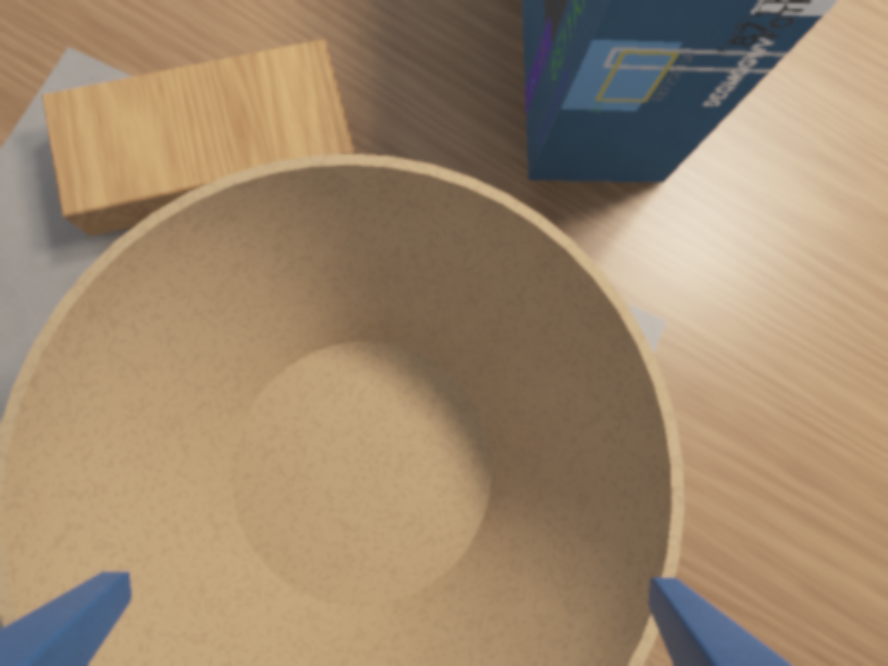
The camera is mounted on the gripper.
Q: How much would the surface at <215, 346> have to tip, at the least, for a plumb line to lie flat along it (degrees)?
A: 35°
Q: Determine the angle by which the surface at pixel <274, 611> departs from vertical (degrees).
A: 39°
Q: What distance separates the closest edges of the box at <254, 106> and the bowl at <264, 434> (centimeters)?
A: 4.8 cm
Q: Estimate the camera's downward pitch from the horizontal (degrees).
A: 78°
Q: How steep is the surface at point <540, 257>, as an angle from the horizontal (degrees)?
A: 69°
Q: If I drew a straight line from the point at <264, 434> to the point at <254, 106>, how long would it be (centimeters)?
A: 13.8 cm
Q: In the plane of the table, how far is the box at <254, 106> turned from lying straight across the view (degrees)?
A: 15°
